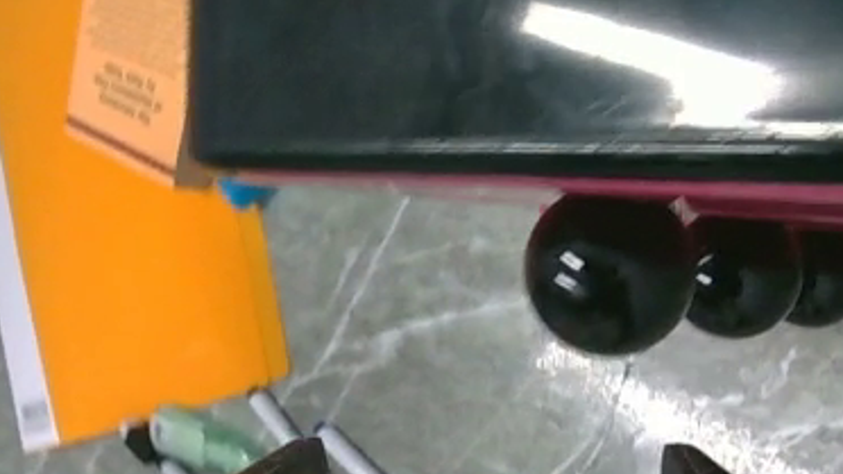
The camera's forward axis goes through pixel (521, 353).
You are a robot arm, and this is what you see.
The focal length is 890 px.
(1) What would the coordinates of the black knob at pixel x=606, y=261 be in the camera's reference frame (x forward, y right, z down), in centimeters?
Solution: (14.7, 1.4, -1.5)
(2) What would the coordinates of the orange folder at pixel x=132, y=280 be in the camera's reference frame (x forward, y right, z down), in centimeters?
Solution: (50.0, -21.8, -4.1)
